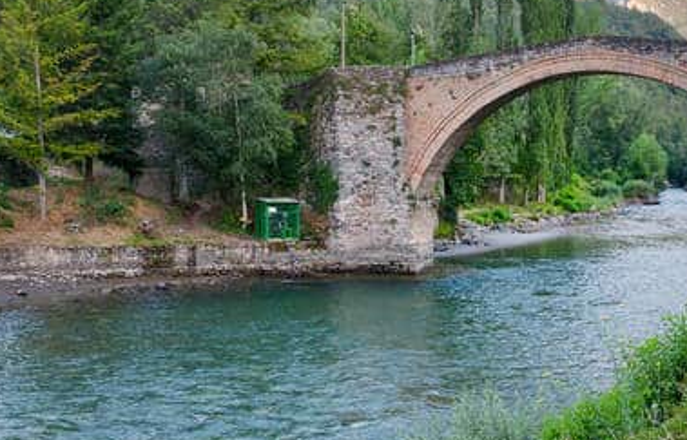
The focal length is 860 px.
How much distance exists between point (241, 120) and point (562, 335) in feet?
42.7

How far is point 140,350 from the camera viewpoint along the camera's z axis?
1579cm

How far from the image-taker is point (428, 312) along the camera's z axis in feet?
64.2

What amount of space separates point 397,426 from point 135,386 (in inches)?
180

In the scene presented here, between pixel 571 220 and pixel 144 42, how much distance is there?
24.1m

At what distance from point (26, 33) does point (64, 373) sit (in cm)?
1429

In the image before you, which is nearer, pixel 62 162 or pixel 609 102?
pixel 62 162

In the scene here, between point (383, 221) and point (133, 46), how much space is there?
962 cm

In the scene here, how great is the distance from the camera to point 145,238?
25.4m

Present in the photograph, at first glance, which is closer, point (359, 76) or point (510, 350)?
point (510, 350)

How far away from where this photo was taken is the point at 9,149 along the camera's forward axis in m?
25.4

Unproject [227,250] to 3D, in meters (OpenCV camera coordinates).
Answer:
(-3.34, 0.92, 25.32)

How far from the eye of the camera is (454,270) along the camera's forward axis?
2650 cm

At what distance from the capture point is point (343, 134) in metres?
27.1

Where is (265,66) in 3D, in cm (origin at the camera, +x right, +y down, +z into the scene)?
(-256, -512, 2951)

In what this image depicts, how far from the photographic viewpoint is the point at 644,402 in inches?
289

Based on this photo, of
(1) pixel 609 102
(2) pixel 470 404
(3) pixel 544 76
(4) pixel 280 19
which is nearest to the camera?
(2) pixel 470 404

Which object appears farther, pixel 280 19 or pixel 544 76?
pixel 280 19

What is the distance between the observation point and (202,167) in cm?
2774

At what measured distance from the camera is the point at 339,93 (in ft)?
88.7

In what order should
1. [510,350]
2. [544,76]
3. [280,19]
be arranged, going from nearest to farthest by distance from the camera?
[510,350], [544,76], [280,19]

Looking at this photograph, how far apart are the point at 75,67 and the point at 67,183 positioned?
3.52 m

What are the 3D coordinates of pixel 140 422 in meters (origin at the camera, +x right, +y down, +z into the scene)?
(-2.64, 2.66, 11.29)
